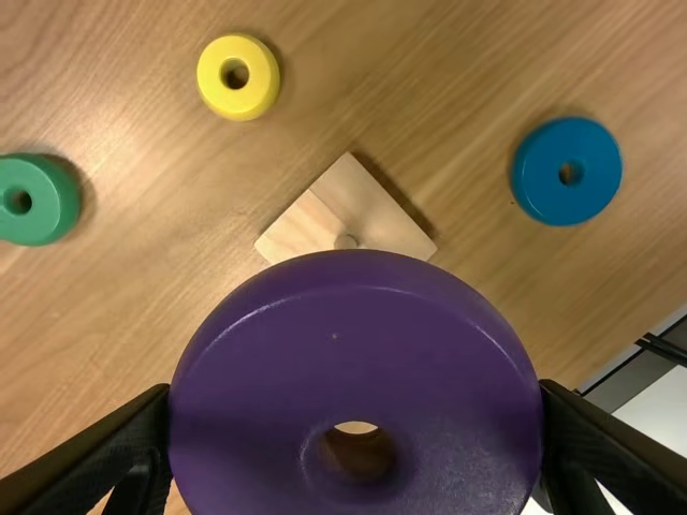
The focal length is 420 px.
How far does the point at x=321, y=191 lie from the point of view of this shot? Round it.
Relative to the camera, the point at x=321, y=191 sits at a depth of 26 cm.
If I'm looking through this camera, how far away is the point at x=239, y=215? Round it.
Seen from the camera, the point at x=239, y=215 lies at a depth of 28 cm.
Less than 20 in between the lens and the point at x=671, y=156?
Yep.
